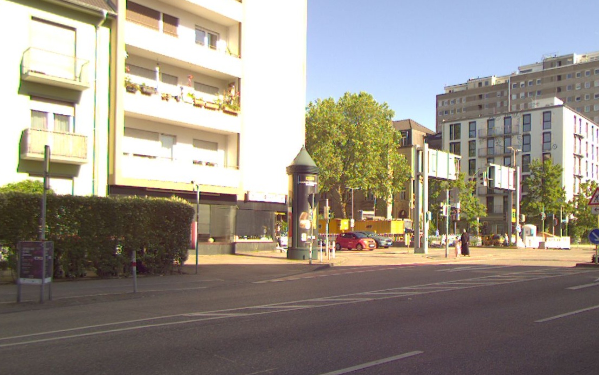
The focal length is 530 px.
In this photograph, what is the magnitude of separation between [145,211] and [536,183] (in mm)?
61527

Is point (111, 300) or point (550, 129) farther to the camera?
point (550, 129)

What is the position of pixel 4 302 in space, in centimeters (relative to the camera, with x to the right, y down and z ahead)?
(-583, 221, 1092)

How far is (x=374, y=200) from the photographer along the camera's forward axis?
74556mm

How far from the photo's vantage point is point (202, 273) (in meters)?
17.1

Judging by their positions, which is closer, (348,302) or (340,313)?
(340,313)

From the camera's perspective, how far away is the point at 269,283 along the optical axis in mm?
13988

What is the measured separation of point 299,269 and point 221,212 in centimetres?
1082

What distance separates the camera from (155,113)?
994 inches

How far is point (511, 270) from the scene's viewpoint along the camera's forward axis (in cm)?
1645

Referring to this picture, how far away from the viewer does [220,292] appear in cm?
1214

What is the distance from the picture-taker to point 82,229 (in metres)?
16.0

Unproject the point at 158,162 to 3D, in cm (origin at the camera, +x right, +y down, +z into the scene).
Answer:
(-637, -107, 2492)

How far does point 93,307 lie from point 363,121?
2512 inches

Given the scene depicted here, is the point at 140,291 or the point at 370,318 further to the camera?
the point at 140,291

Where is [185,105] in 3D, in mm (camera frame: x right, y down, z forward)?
(-5369, -3704, 26157)

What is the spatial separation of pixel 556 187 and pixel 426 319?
6578 cm

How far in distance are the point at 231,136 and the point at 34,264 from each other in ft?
58.5

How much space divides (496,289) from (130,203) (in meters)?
11.2

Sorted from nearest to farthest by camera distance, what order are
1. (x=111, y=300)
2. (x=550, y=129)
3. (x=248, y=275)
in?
(x=111, y=300) < (x=248, y=275) < (x=550, y=129)

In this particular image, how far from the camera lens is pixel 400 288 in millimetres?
11687

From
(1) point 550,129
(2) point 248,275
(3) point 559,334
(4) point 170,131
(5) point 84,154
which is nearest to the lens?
(3) point 559,334

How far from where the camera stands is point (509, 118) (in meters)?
75.3
